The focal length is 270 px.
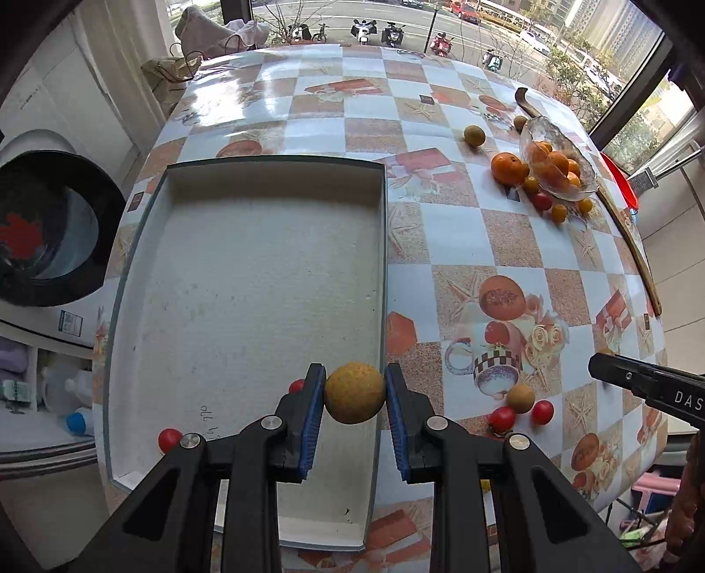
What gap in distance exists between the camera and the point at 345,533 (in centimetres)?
14.2

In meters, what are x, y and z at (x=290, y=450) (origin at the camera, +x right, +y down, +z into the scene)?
(-0.019, 0.043, 0.068)

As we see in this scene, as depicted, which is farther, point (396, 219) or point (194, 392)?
point (396, 219)

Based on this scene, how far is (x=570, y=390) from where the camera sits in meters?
0.196

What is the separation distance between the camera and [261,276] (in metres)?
0.202

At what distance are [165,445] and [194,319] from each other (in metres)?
0.103

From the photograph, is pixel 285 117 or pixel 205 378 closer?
pixel 205 378

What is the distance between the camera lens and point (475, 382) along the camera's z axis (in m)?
0.195

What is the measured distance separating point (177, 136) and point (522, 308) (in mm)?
444

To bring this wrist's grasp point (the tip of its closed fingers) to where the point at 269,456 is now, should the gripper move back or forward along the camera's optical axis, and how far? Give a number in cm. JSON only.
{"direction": "back", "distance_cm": 6.6}

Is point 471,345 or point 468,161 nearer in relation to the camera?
point 471,345

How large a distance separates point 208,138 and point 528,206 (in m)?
0.385

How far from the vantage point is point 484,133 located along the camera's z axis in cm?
25.3

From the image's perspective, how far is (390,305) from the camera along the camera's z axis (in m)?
0.208

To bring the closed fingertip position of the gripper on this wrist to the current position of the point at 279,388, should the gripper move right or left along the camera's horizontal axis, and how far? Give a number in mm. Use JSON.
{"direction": "left", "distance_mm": 53}

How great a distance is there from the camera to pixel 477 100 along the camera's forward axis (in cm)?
31.0

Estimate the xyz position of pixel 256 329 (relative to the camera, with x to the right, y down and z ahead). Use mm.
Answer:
(-73, 21, 190)

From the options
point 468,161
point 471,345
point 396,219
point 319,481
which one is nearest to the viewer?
point 319,481

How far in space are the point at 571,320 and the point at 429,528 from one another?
240mm

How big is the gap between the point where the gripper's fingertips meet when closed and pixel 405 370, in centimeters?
7.6

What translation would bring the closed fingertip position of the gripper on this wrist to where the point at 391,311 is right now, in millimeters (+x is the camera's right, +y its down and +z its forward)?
(28, -26, 76)

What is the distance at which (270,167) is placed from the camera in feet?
0.685

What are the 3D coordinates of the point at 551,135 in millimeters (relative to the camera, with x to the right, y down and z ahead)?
(285, -240, 261)

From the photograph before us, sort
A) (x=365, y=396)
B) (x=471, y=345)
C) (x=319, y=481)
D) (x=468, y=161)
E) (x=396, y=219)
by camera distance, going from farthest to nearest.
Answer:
(x=468, y=161)
(x=396, y=219)
(x=471, y=345)
(x=319, y=481)
(x=365, y=396)

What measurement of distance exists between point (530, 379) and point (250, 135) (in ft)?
1.247

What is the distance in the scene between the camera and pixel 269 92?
10.94 inches

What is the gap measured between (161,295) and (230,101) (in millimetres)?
282
